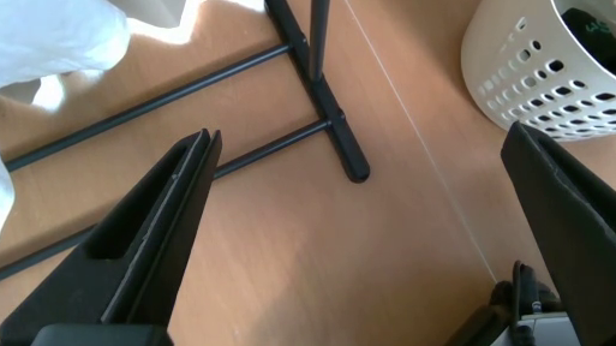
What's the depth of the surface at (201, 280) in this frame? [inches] Maybe 27.8 inches.
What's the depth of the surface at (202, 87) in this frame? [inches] Maybe 29.0 inches.
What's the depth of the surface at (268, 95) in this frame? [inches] Maybe 29.5 inches.
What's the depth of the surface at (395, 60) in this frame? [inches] Maybe 29.9 inches.
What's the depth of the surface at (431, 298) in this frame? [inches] Maybe 27.6 inches.
